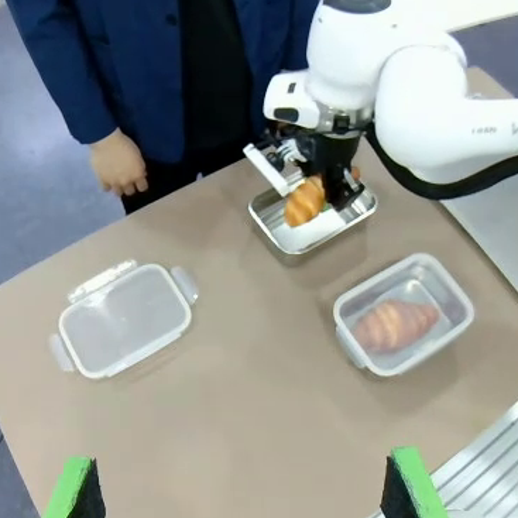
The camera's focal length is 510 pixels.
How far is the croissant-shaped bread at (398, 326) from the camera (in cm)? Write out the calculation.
True span ~ 7.4 cm
Edge pixels: (381, 304), (411, 343)
Span in pixels = sqrt((411 - 381)**2 + (343 - 304)**2) = 49 px
Distance from the camera = focal length * true span / span in pixels = 510 * 7.4 / 49 = 77.0 cm
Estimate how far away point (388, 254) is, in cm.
79.7
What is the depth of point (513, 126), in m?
0.41
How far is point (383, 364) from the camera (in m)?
0.72
